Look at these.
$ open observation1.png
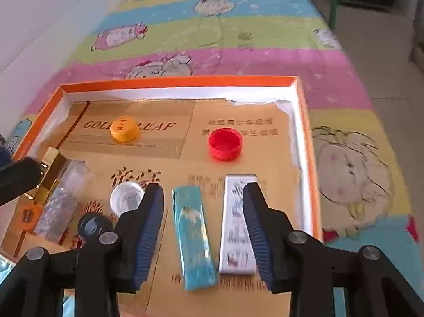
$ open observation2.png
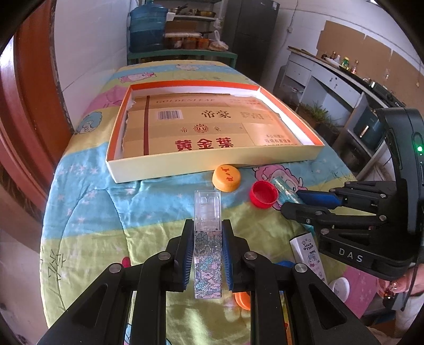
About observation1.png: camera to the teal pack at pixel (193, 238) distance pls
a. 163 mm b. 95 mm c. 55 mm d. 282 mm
a.
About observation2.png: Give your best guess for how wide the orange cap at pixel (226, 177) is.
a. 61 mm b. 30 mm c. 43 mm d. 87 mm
b.
